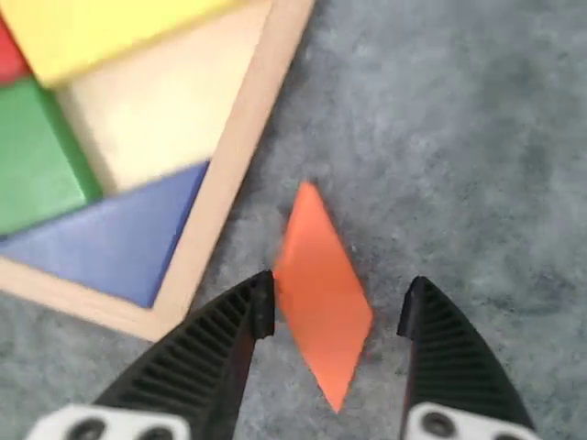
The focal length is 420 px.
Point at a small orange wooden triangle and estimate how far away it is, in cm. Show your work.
Pixel: (326, 312)
Edge pixels: (283, 314), (358, 279)
Span in pixels = sqrt((358 - 283)^2 + (314 - 279)^2) = 83 px
True span ≈ 2.5 cm
Distance from the camera = focal length * true span / span in pixels = 420 * 2.5 / 83 = 12.7 cm
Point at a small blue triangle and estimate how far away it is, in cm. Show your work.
Pixel: (113, 247)
Edge pixels: (101, 201), (139, 305)
Span in pixels = sqrt((139 - 101)^2 + (305 - 201)^2) = 111 px
True span ≈ 3.2 cm
Distance from the camera = focal length * true span / span in pixels = 420 * 3.2 / 111 = 12.1 cm
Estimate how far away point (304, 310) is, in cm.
12.7
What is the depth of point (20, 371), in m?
0.137
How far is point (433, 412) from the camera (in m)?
0.075
